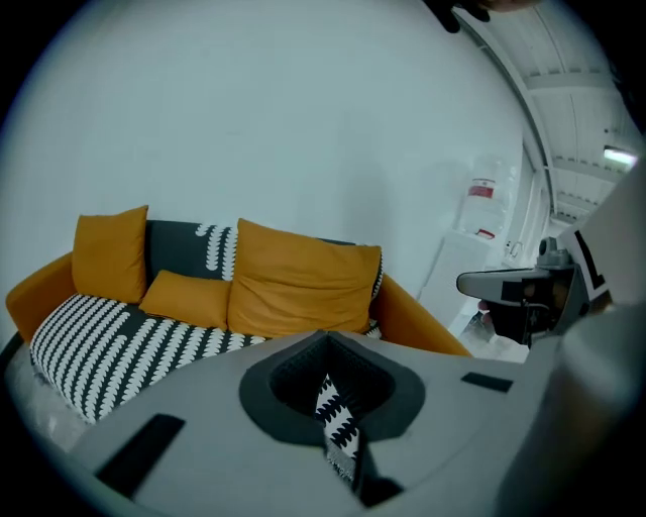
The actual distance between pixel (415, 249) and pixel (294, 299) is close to 71 cm.
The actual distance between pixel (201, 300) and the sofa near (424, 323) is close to 72 cm.
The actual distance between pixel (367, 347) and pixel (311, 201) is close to 58 cm.
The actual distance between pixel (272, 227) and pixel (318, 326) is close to 41 cm.
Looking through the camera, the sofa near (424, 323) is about 41 cm away.
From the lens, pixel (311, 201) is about 58 cm away.
